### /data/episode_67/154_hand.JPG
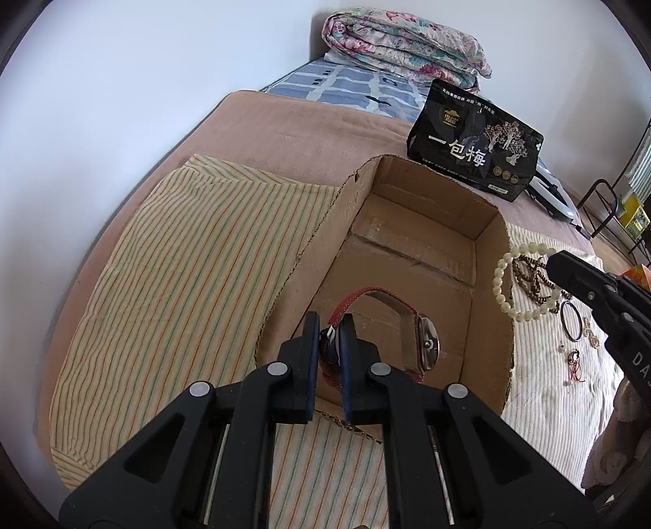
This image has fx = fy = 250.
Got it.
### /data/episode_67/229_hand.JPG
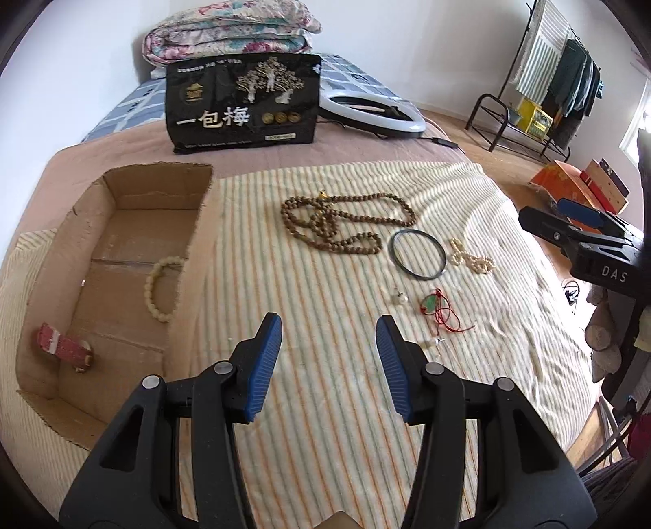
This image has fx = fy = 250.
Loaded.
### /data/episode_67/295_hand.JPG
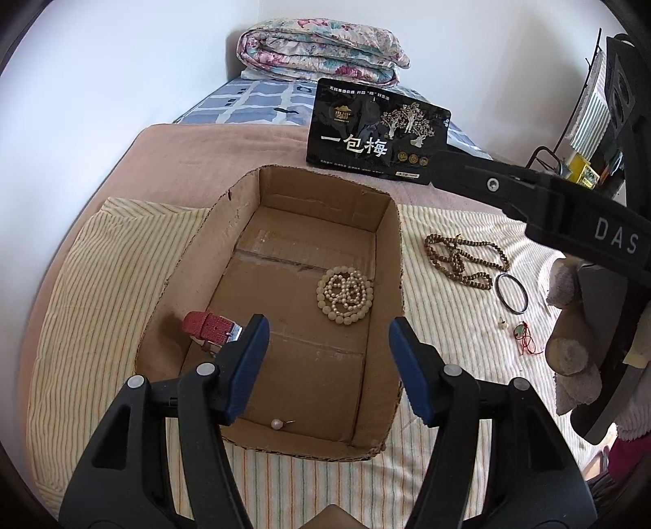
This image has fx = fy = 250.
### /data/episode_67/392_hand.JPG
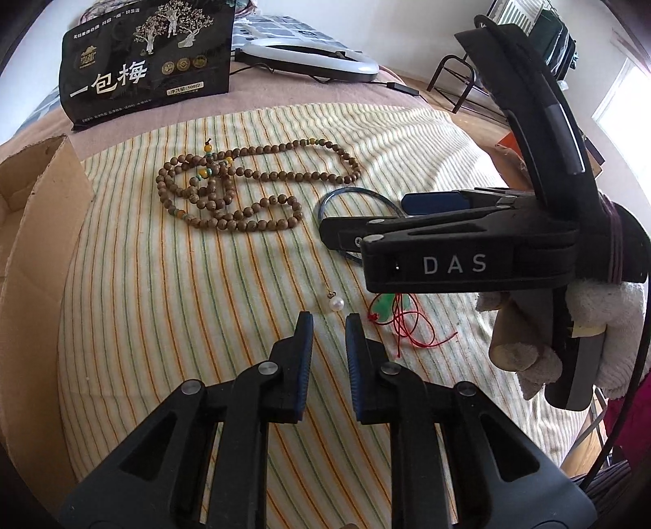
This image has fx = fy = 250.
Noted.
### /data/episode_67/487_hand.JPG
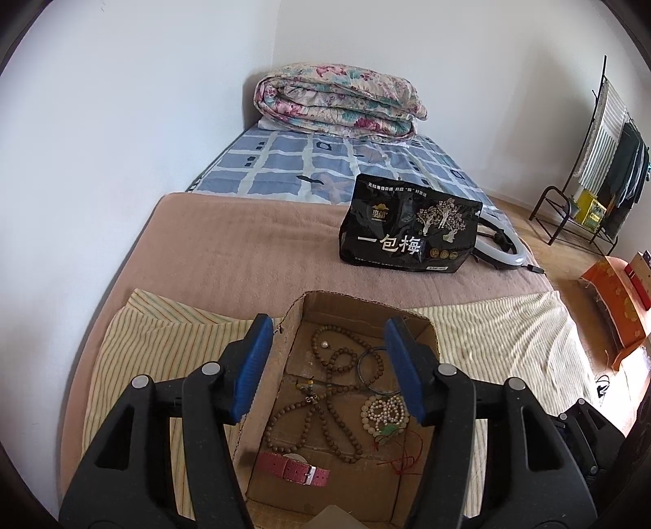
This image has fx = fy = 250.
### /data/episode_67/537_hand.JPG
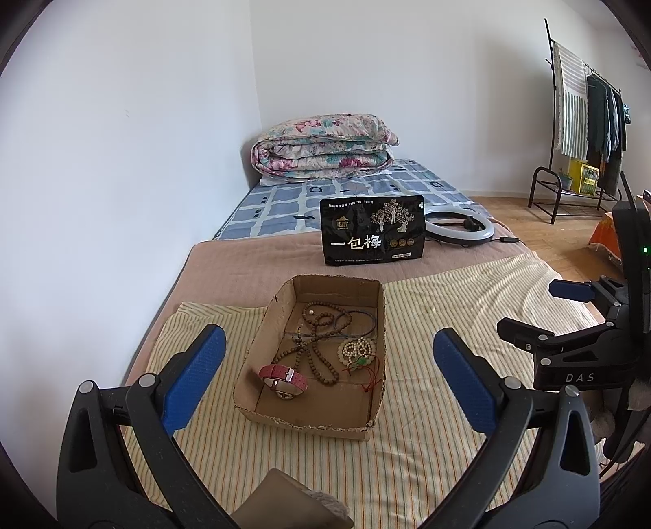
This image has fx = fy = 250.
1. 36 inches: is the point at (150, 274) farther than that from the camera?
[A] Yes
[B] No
B
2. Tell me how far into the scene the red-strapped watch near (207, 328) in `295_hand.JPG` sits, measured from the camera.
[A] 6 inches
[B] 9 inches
A
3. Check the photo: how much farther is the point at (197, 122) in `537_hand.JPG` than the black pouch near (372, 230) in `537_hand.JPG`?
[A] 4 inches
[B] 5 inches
B
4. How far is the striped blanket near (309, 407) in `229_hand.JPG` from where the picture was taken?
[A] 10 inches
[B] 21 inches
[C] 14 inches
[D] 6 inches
D
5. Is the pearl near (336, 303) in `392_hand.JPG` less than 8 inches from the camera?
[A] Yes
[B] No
A
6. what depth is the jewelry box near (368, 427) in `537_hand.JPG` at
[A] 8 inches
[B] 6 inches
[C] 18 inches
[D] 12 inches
A
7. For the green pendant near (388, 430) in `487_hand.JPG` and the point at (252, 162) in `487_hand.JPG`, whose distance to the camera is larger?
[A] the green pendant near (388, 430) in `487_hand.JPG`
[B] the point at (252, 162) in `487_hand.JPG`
B
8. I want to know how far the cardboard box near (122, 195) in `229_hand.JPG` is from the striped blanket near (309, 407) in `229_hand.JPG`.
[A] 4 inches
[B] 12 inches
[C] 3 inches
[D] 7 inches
B
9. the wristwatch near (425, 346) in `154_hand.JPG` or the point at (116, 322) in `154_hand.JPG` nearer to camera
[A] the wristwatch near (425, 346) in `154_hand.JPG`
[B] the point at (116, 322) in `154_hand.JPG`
A
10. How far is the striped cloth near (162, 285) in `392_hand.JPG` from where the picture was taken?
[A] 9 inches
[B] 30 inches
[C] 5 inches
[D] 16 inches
C
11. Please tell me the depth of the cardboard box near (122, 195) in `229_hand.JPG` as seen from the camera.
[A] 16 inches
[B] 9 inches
B
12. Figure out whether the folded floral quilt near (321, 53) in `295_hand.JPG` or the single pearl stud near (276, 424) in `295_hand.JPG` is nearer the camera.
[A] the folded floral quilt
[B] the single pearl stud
B
